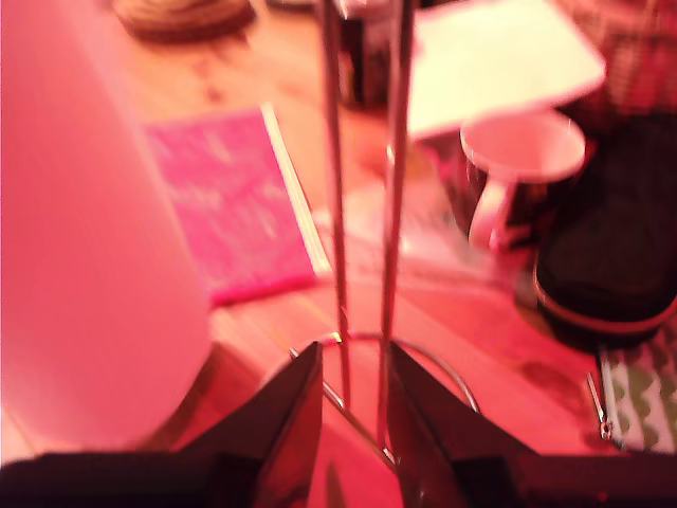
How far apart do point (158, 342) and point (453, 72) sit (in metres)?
0.329

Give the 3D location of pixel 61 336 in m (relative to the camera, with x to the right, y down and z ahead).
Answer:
(-0.115, 0.032, 0.196)

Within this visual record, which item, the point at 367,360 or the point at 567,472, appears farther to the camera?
the point at 367,360

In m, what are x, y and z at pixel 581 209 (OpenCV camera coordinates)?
(0.157, -0.032, 0.321)

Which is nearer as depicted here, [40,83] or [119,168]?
[40,83]

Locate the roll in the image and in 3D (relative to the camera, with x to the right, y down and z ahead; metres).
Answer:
[86, 233], at (-0.100, -0.009, 0.185)

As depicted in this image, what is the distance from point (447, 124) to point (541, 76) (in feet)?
0.268

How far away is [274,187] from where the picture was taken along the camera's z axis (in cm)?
41.7

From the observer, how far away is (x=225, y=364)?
302 mm

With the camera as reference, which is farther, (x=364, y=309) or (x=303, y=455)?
(x=364, y=309)

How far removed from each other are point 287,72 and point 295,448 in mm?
543

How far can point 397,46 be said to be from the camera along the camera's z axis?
469mm

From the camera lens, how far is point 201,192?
0.415 metres

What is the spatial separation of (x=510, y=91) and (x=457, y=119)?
0.156 feet

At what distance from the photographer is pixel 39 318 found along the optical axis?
0.613ft

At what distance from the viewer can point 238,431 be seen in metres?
0.085

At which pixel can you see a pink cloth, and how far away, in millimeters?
(234,201), 405 millimeters

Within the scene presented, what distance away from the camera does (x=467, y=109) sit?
372mm

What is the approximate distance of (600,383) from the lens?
0.942ft
